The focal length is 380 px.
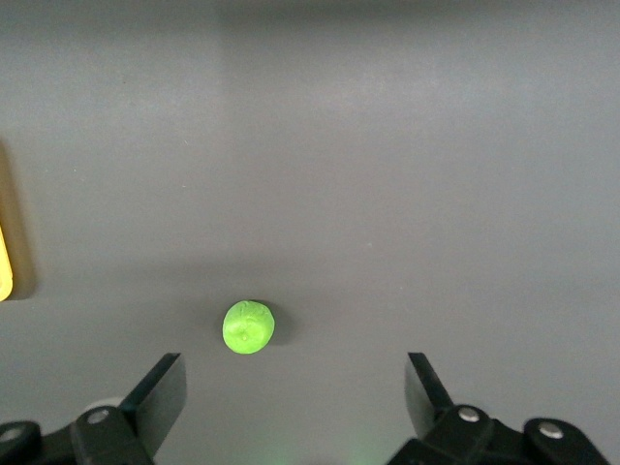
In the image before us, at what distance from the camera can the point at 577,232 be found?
562 millimetres

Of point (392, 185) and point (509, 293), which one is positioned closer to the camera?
point (392, 185)

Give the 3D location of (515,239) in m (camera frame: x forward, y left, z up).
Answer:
(0.566, -0.309, -0.009)

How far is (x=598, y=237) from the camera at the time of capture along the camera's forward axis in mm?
564

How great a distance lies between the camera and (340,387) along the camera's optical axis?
62.8 centimetres

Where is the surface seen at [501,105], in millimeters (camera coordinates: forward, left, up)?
(522, -265, 181)

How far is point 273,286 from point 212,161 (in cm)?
21.0

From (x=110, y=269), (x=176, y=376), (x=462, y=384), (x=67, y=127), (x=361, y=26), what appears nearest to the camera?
(x=176, y=376)

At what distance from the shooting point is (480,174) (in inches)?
21.44

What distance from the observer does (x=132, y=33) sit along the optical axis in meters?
0.506

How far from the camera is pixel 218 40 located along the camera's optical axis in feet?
1.663

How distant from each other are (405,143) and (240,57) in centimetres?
25.9

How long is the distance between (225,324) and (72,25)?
463mm

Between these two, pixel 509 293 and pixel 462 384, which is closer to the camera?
pixel 509 293

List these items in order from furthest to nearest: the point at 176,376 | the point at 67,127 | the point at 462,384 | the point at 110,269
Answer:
the point at 462,384, the point at 110,269, the point at 67,127, the point at 176,376

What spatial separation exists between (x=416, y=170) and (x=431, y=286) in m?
0.183

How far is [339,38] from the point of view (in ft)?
1.655

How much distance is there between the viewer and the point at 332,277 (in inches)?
22.97

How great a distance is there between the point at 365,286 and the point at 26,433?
0.514 m

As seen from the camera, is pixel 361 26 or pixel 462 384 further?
pixel 462 384

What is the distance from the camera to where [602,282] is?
0.580 metres

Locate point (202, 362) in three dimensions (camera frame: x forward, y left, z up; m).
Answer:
(0.620, 0.182, -0.214)

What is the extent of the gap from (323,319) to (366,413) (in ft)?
0.627
